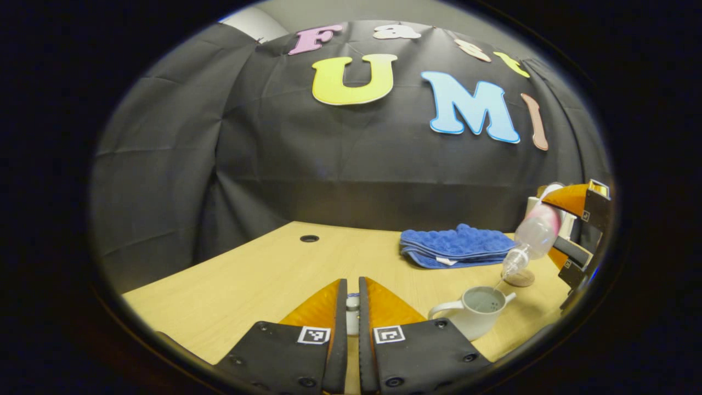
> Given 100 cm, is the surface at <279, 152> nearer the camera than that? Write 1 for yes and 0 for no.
1
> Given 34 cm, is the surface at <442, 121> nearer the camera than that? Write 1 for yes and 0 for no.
0
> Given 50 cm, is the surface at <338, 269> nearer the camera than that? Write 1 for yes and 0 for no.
1
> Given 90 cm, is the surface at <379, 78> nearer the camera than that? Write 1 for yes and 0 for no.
1
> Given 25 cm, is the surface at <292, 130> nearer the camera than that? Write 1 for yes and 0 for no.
0
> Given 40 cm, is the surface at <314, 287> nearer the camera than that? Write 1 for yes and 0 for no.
1
